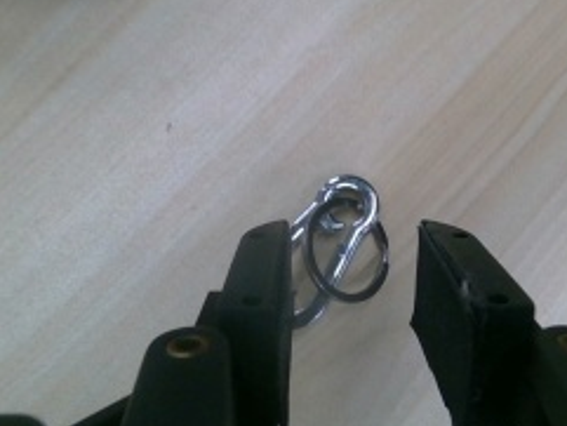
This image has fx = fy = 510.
Please tell me the depth of the surface at x=476, y=196 as seen from the camera. [millimetres] Reply in plain English.
The camera is 157 millimetres from the surface at x=476, y=196.

From the surface at x=149, y=260, how far is the clip located at x=344, y=241 (millimetres)? Reply in plain English.
About 57 millimetres, straight-line.

Let me check the distance from the surface at x=335, y=307 to the surface at x=229, y=85. [millimetres] Reply in plain English.
Best guess: 72 millimetres.

Report the depth value at the surface at x=59, y=1. [millimetres] Reply in plain English.
149 millimetres, roughly.

